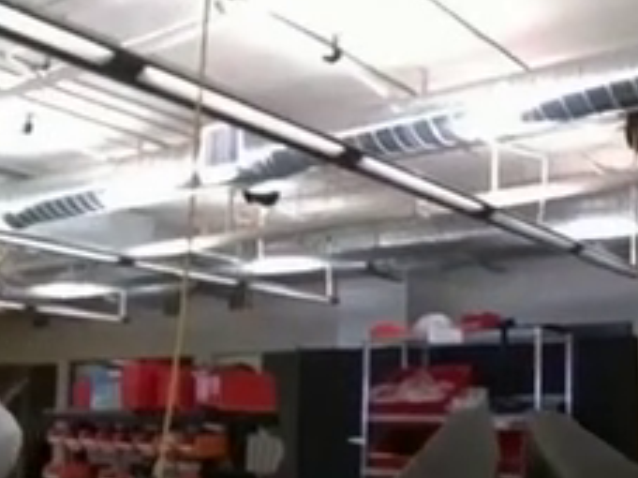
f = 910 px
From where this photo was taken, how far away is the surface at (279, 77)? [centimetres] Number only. 463.4
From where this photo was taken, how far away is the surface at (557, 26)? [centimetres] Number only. 405.3
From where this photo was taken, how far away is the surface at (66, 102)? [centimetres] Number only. 511.7
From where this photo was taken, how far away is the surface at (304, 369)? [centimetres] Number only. 589.3
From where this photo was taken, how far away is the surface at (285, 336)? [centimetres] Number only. 595.7
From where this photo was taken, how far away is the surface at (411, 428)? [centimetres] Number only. 533.2
